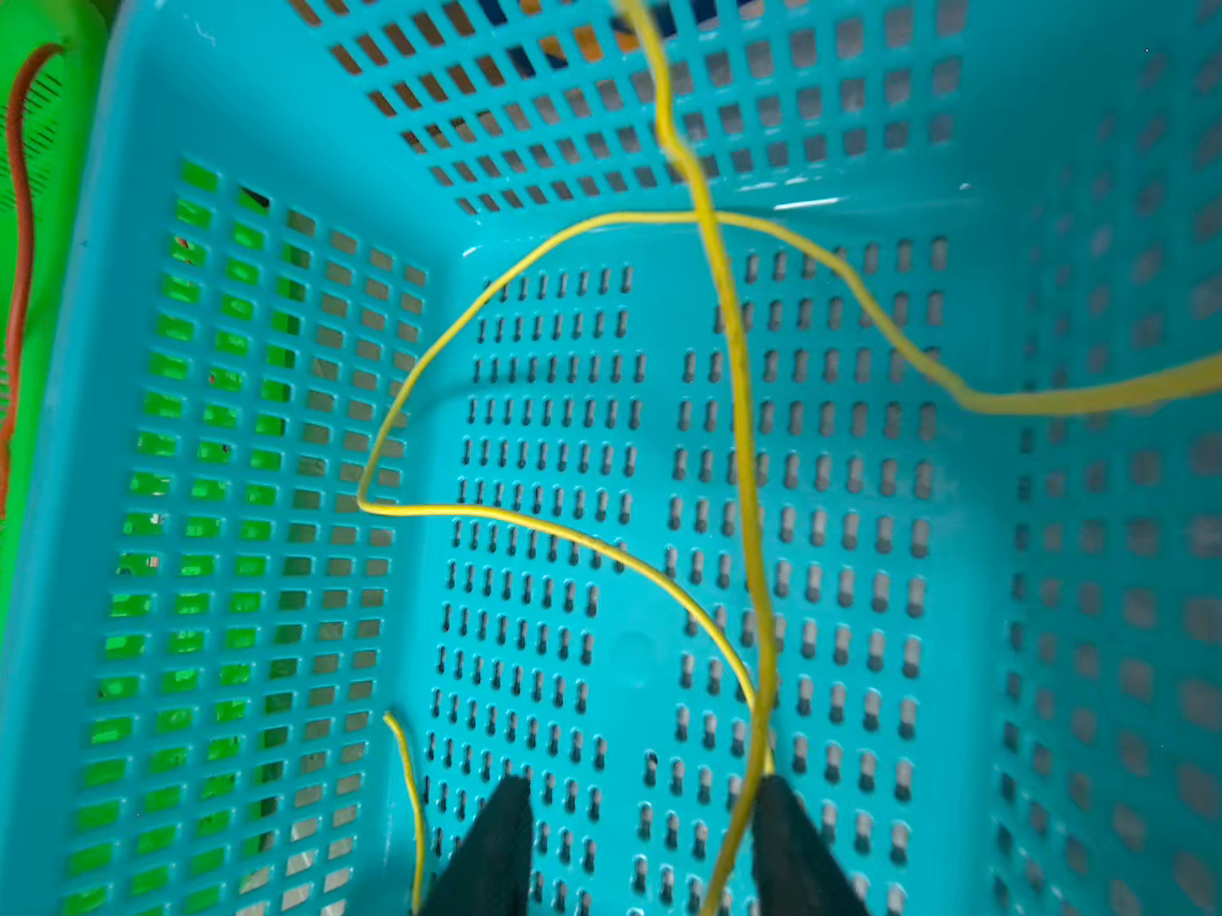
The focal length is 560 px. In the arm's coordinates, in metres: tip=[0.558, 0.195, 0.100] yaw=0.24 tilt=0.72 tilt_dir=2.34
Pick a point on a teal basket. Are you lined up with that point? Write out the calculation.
Teal basket: at (1122, 717)
Where the gripper would land, going straight down: (752, 721)
Gap right in the image: about 0.072 m
Gap up in the image: about 0.016 m
Image right, in the arm's axes = (cos(yaw), sin(yaw)) = (cos(0.24), sin(0.24)) = (0.971, 0.238)
Image up, in the arm's axes = (-sin(yaw), cos(yaw)) = (-0.238, 0.971)
Move = gap right * image right + gap up * image up = 0.072 * (0.971, 0.238) + 0.016 * (-0.238, 0.971) = (0.066, 0.033) m
New position = tip + move = (0.558, 0.195) + (0.066, 0.033) = (0.624, 0.228) m
Length of the move = sqrt(0.066^2 + 0.033^2) = 0.074 m
Lined up (within 0.02 m)? 0.074 >= 0.02, so no
